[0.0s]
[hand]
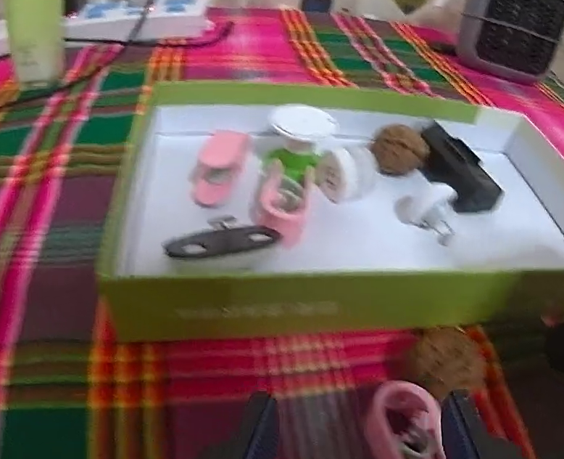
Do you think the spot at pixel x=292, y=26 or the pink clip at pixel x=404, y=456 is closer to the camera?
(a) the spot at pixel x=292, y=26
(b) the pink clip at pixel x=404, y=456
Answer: (b)
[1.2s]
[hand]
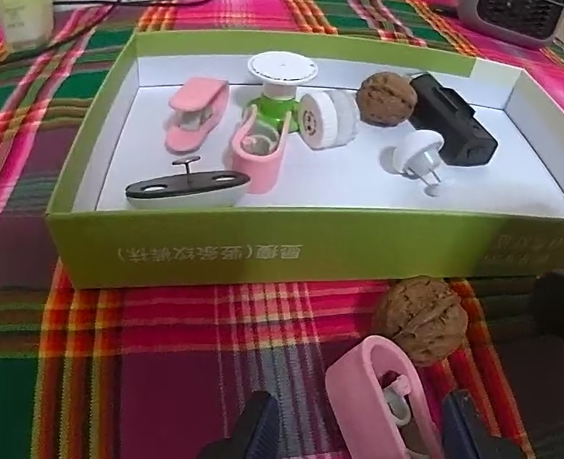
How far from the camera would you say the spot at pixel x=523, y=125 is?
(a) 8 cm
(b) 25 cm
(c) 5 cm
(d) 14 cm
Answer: (b)
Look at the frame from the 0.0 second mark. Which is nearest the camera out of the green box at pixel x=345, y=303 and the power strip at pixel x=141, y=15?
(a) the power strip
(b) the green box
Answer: (b)
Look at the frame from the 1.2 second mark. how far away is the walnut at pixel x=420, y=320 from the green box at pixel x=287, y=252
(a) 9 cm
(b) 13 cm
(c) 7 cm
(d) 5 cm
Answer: (d)
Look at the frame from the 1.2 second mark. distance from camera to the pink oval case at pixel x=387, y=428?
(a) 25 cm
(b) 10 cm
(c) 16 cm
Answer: (b)
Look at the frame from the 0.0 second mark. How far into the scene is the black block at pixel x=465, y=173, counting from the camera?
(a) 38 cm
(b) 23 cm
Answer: (b)
